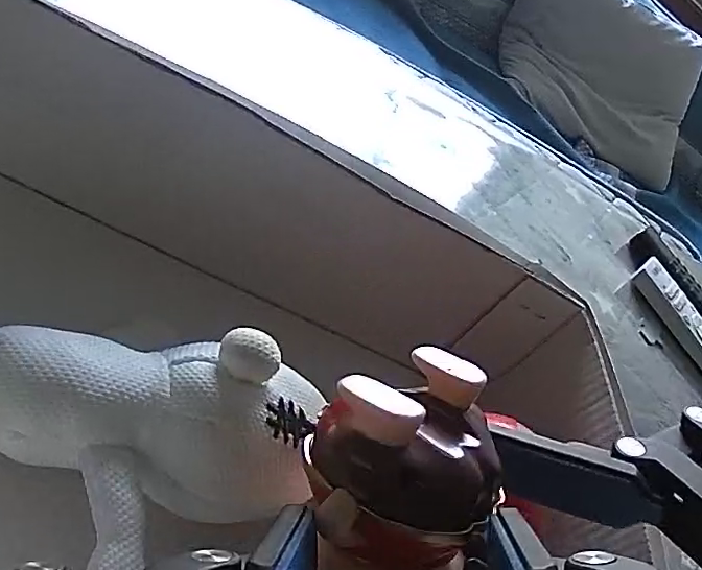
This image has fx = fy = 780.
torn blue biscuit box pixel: Not visible.
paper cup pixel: Paper cup not visible.
